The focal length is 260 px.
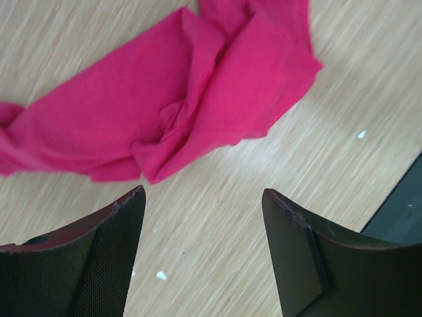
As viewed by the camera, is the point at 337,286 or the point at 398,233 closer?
the point at 337,286

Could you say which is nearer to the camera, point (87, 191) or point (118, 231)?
point (118, 231)

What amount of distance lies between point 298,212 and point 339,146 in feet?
0.976

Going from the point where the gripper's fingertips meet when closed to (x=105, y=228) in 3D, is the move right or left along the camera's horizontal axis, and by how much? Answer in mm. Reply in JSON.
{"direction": "left", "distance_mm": 33}

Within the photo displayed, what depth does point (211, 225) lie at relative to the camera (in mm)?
365

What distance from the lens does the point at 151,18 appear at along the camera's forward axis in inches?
12.03

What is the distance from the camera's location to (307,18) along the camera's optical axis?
31.3cm

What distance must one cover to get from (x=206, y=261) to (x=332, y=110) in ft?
0.906

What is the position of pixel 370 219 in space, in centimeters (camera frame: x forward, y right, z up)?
(39.2, 24.3, -9.1)

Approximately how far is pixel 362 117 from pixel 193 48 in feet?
0.822

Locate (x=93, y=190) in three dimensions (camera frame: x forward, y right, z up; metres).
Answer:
(0.339, -0.155, -0.040)

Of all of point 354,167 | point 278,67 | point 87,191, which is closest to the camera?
point 278,67

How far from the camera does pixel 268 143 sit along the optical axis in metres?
0.350

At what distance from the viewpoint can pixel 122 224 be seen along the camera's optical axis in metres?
0.106

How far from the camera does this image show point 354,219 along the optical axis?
1.267 ft

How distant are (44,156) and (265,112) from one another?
25.1 cm

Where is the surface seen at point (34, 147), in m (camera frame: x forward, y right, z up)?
(0.269, -0.186, 0.014)

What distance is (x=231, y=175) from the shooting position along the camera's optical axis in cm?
35.4

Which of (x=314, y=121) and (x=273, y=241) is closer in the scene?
(x=273, y=241)

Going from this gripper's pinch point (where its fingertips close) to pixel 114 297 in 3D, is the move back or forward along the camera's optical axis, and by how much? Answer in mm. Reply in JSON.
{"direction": "back", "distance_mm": 51}

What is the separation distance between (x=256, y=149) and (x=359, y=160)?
15.4 cm

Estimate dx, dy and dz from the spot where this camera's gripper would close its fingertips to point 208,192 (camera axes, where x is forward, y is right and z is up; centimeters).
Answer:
(20.6, -0.1, -2.7)

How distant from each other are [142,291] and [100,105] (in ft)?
0.876

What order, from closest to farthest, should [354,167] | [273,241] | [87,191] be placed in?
[273,241] < [87,191] < [354,167]

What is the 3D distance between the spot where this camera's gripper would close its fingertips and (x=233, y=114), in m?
0.150

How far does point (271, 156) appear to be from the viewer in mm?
354

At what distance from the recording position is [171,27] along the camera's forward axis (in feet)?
0.953
